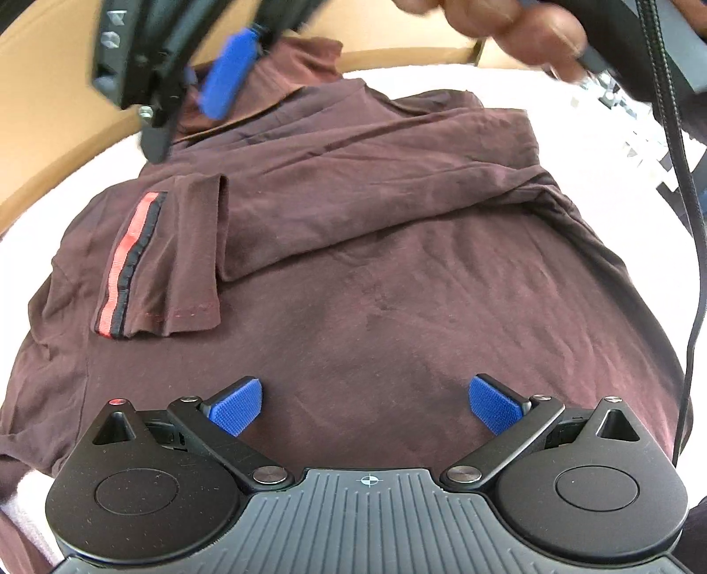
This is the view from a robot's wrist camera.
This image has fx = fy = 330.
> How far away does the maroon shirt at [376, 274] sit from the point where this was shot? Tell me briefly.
That's 16.9 centimeters.
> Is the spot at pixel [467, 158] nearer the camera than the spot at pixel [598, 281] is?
nope
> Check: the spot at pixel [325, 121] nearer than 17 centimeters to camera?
nope
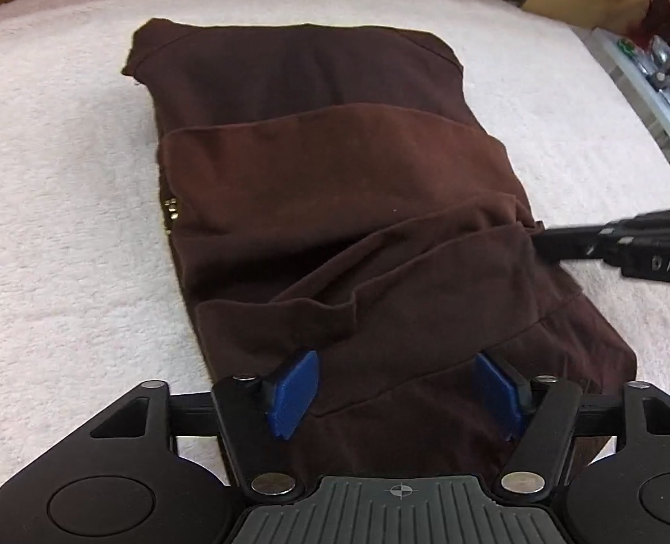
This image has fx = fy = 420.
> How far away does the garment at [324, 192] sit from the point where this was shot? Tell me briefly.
That's 16.6 centimeters.
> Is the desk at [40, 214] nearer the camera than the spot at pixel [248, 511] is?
nope
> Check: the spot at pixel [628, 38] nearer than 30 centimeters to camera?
nope
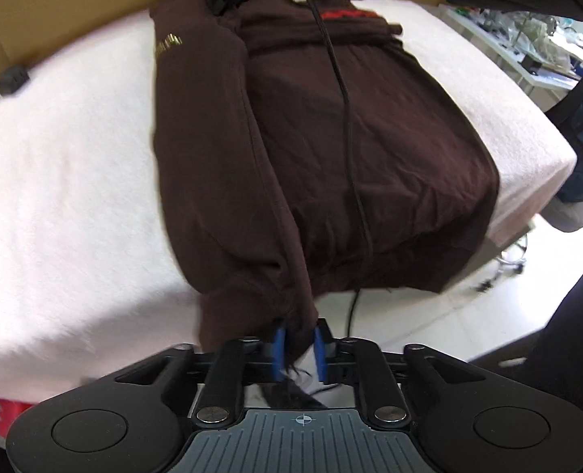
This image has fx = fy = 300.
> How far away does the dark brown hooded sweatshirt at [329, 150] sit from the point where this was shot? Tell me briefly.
That's 22.5 centimeters.
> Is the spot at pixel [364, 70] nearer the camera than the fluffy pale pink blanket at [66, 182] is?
nope
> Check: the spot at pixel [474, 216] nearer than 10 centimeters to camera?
nope
